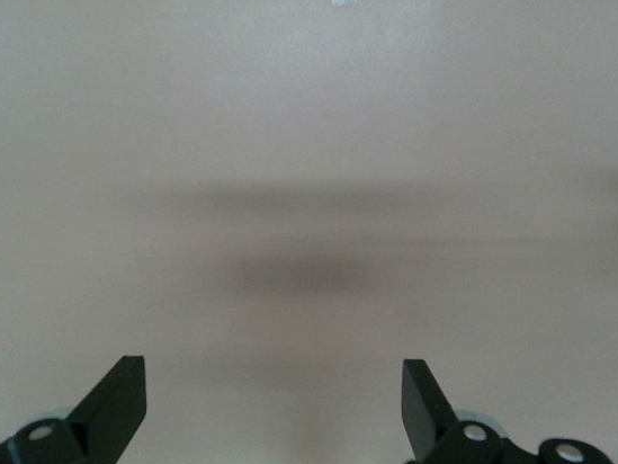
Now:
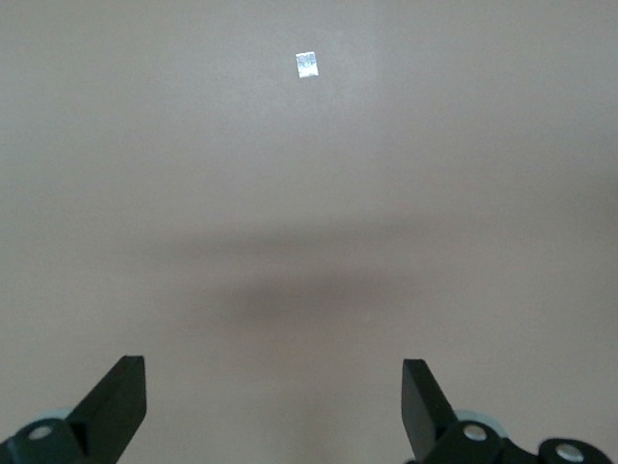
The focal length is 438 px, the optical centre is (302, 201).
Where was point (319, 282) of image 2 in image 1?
[333, 263]
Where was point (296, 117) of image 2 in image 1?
[323, 57]
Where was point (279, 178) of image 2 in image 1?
[296, 133]
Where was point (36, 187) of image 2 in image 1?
out of view
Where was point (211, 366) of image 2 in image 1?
[197, 350]
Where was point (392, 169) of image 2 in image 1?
[438, 133]
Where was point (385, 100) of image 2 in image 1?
[439, 43]
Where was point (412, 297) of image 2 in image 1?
[444, 291]
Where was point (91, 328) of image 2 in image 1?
[59, 295]
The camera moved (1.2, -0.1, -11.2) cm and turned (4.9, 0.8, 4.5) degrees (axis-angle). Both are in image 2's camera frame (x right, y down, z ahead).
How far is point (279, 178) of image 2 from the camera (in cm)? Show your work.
Same point in image 1: (296, 133)
Lens distortion: small
With the camera's turn undone = (296, 133) rotated by (-4.9, -0.8, -4.5) degrees = (286, 172)
Parallax in x = 286 - 279 = 7 px, too small to triangulate
Depth: about 57.6 cm
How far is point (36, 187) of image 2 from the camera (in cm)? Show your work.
Same point in image 1: out of view, so can't triangulate
Depth: about 57.8 cm
